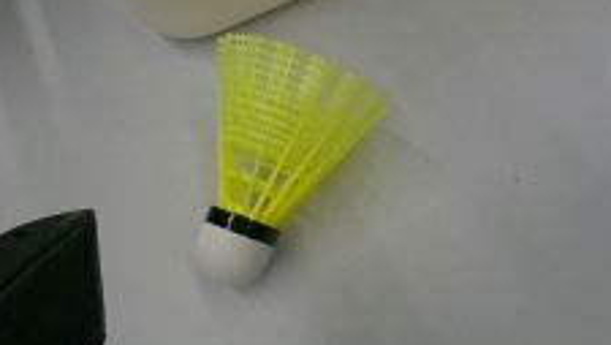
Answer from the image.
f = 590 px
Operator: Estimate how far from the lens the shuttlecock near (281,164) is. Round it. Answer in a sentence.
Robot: The shuttlecock near (281,164) has a depth from the camera of 20 centimeters.
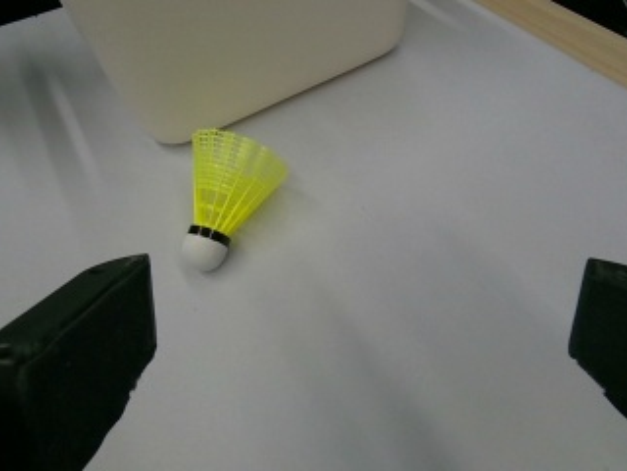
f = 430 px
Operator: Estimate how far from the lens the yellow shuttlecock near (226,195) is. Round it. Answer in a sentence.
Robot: The yellow shuttlecock near (226,195) has a depth from the camera of 26 centimeters.
